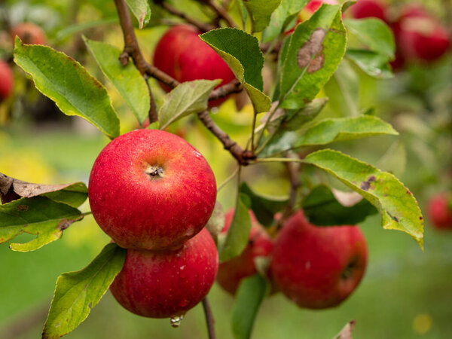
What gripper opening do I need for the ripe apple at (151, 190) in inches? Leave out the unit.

2.7

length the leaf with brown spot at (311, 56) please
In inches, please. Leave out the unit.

2.8

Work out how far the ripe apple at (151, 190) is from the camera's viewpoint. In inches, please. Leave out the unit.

16.6

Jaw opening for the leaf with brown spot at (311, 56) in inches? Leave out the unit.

1.4

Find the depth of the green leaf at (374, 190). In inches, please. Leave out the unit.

18.2

